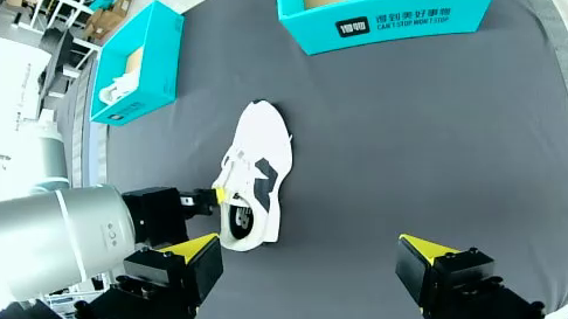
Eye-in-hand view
Do you know how wide the shoe is? Give it in centimetres.
11.7 centimeters
What's the depth of the shoe in this frame? Give it in centimetres.
43.2 centimeters
